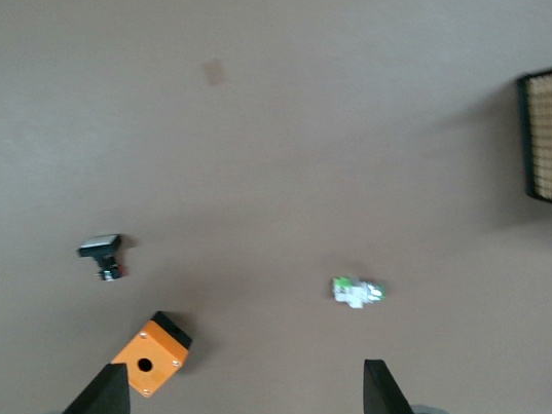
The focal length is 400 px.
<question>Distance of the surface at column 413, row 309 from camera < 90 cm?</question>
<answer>Yes</answer>
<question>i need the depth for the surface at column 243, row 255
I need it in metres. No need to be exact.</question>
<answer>0.56 m</answer>
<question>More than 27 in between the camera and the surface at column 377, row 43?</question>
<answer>No</answer>
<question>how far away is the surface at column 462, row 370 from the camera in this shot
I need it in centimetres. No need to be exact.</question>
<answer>58 cm</answer>
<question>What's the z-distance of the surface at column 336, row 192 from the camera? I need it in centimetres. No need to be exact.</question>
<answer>54 cm</answer>
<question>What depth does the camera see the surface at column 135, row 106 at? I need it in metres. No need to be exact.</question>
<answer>0.53 m</answer>
